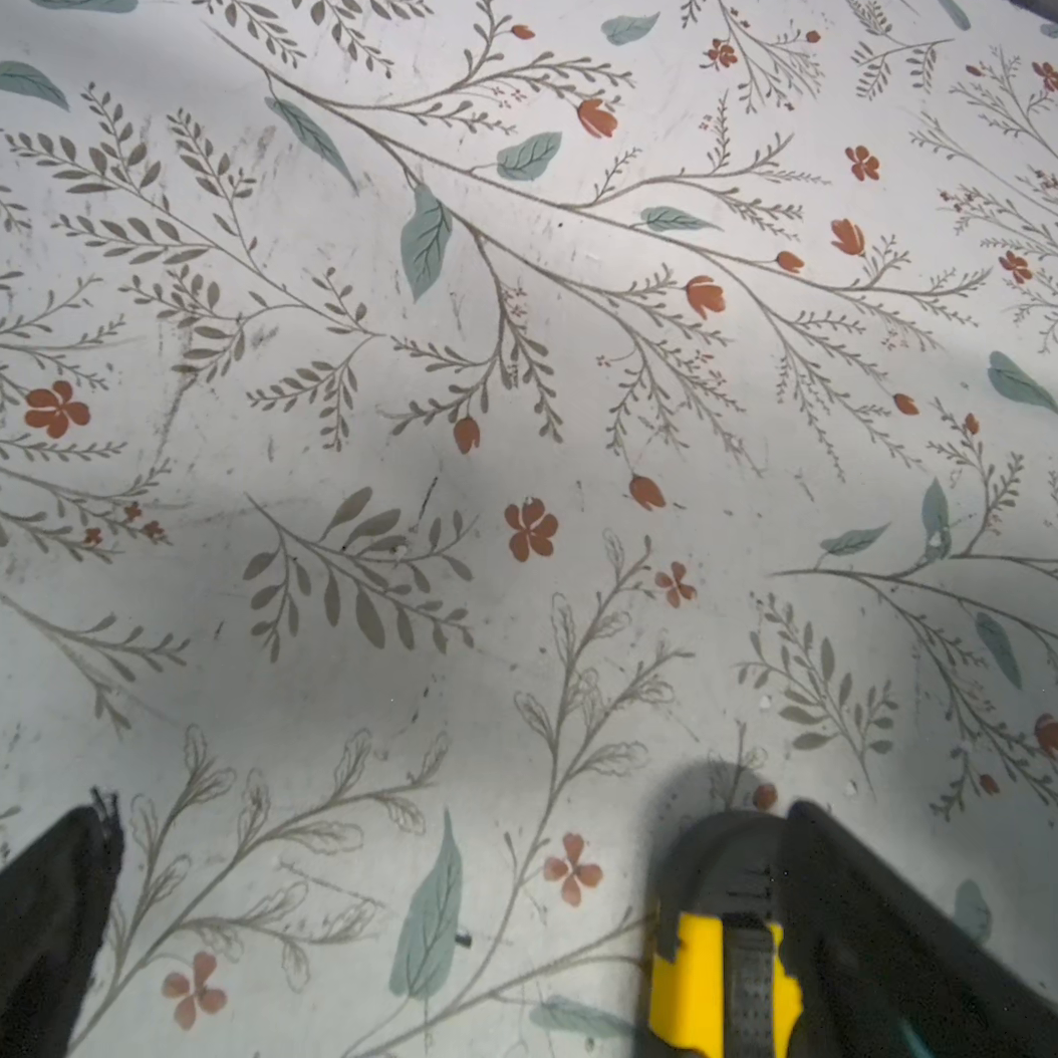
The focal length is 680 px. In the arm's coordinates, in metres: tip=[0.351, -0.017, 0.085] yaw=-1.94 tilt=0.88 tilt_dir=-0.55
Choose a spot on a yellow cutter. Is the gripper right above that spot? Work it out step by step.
Yellow cutter: pixel (722, 970)
Spot straight below the gripper: (370, 813)
Error right in the image ≈ 0.078 m
Error up in the image ≈ -0.031 m
Image right, in the arm's axes = (cos(yaw), sin(yaw)) = (cos(-1.94), sin(-1.94)) = (-0.361, -0.933)
Image up, in the arm's axes = (-sin(yaw), cos(yaw)) = (0.933, -0.361)
Move = error right × image right + error up × image up = 0.078 × (-0.361, -0.933) + (-0.031) × (0.933, -0.361) = (-0.057, -0.062) m
Target = tip + move = (0.351, -0.017) + (-0.057, -0.062) = (0.294, -0.079) m
Distance to move = √((-0.057)² + (-0.062)²) = 0.084 m
Lined up (within 0.02 m)? 0.084 ≥ 0.02, so no
